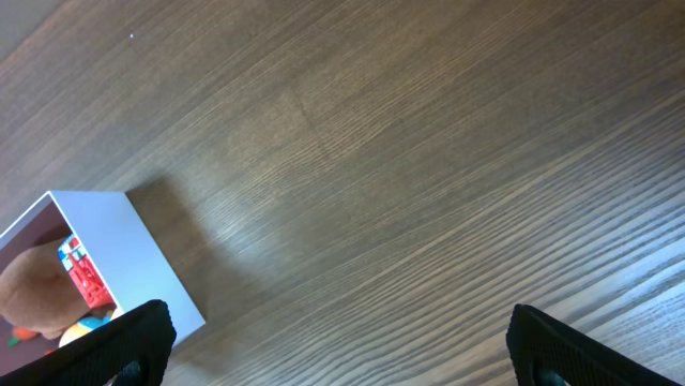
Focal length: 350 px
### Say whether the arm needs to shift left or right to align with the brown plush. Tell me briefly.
That's left.

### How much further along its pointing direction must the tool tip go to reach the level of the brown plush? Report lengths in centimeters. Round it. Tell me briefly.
About 20 centimeters, forward only.

